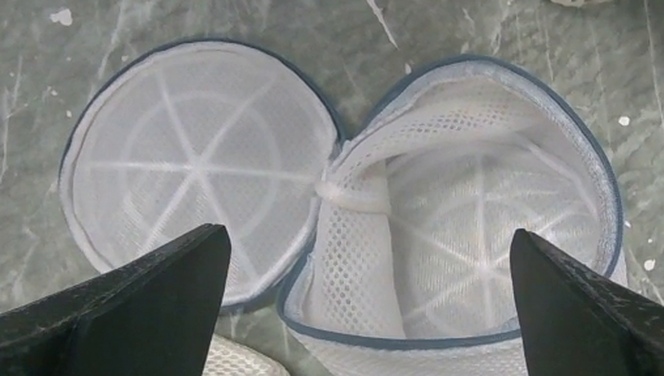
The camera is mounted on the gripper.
Looking through the camera, the laundry bag at (x=480, y=234) is about 34 cm away.
Comparing how far the spot at (x=201, y=25) and the spot at (x=614, y=363) are from the camera, the farther is the spot at (x=201, y=25).
The distance between the lens and the spot at (x=309, y=197) is 34 cm.
Along the camera's viewing axis, the spot at (x=465, y=367) is 22 cm out.
From the viewpoint of this photo, the spot at (x=430, y=316) is 33 cm away.
The distance separating the spot at (x=216, y=170) and the laundry bag at (x=480, y=234) is roughly 16 cm.
The distance from the camera to the spot at (x=297, y=17) comes out to 36 cm.
Along the camera's viewing axis, the spot at (x=216, y=170) is 34 cm out.
